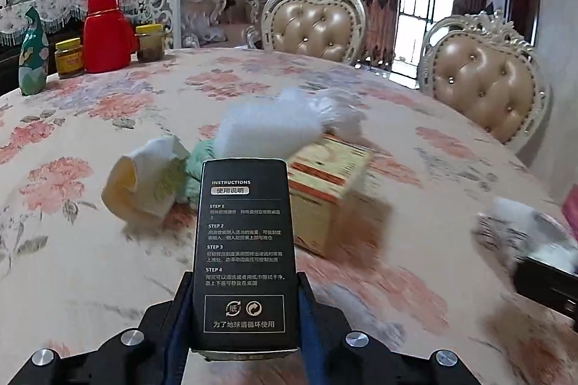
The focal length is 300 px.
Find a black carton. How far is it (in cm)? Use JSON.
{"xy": [245, 247], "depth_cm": 11.4}
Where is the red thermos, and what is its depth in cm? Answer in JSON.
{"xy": [107, 33], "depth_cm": 64.9}
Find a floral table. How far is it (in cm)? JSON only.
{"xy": [45, 276], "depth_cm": 18.8}
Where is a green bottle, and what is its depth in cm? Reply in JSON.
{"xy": [33, 53], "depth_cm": 54.9}
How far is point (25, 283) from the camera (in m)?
0.180
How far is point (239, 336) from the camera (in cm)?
9.7
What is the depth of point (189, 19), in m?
2.847
